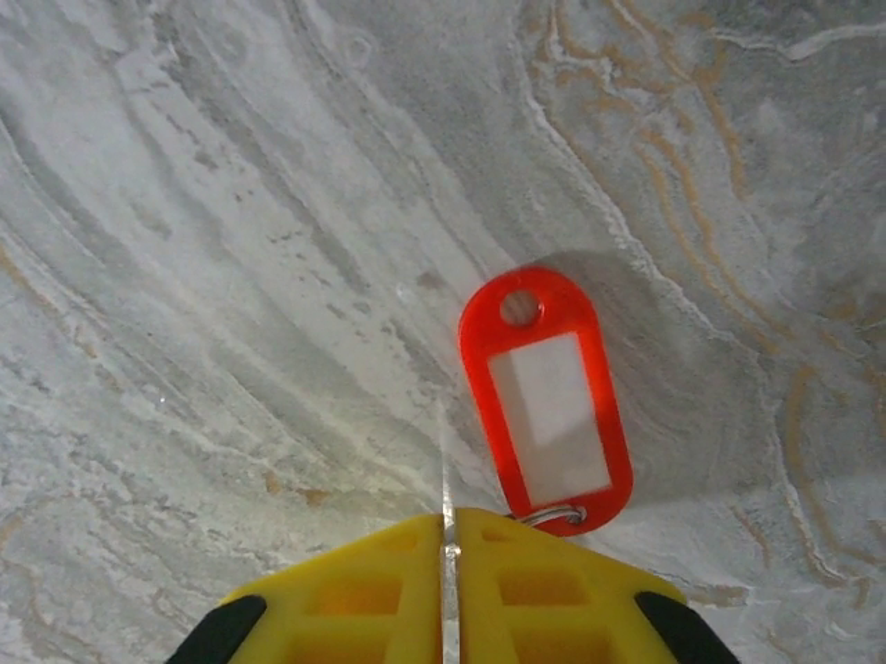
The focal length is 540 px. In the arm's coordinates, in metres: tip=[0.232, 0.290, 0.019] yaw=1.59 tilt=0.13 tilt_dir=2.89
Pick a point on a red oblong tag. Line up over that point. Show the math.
Red oblong tag: pixel (487, 335)
Going straight down, the gripper lands at: (449, 517)
Error right in the picture ≈ 0.007 m
Error up in the picture ≈ 0.036 m
Picture right, in the arm's axes = (cos(yaw), sin(yaw)) = (cos(1.59), sin(1.59)) = (-0.019, 1.000)
Picture up, in the arm's axes = (-sin(yaw), cos(yaw)) = (-1.000, -0.019)
Move = error right · picture right + error up · picture up = 0.007 · (-0.019, 1.000) + 0.036 · (-1.000, -0.019) = (-0.036, 0.006) m
New position = tip + move = (0.232, 0.290) + (-0.036, 0.006) = (0.196, 0.296) m
Length of the move = √((-0.036)² + 0.006²) = 0.036 m
Lined up already (within 0.02 m)? 0.036 ≥ 0.02, so no
